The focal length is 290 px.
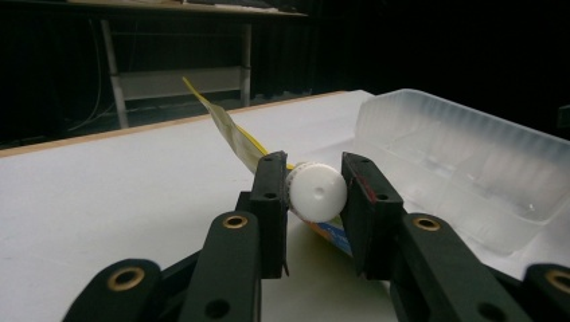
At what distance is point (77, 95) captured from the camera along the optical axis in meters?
1.52

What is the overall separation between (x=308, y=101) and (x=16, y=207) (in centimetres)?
49.3

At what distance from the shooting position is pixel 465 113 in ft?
1.30

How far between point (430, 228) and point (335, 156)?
37.1 cm

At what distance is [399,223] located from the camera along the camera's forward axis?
0.229 feet

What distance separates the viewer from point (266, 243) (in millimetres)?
75

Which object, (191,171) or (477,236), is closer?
(477,236)

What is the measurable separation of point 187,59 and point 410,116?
1565 mm

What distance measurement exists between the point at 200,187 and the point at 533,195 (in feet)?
1.34

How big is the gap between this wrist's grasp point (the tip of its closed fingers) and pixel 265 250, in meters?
0.04

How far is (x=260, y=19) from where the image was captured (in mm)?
1228

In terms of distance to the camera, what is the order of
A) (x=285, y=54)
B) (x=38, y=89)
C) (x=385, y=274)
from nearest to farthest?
(x=385, y=274) < (x=38, y=89) < (x=285, y=54)

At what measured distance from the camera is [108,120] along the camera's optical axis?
1.63 metres

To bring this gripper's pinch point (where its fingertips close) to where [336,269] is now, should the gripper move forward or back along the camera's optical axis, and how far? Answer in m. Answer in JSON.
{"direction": "forward", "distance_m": 0.148}

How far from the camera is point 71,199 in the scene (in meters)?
0.30

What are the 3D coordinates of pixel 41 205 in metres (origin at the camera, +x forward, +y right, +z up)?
(0.284, -0.240, -0.044)

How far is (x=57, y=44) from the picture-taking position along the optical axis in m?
1.38

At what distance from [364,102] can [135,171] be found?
30.1cm

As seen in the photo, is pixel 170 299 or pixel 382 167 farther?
pixel 382 167

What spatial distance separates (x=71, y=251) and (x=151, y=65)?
162.2 centimetres

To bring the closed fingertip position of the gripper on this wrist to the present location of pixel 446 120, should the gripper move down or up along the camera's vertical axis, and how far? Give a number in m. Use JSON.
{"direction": "up", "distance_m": 0.067}

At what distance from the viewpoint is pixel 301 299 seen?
0.764 feet

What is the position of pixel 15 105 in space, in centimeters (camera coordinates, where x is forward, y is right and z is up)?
(130.1, -121.2, 25.2)

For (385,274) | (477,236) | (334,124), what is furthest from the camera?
(334,124)

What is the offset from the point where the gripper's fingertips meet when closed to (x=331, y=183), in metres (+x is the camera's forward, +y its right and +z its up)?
(-0.024, 0.005, 0.001)

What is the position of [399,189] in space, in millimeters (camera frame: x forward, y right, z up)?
(362, 142, -36)
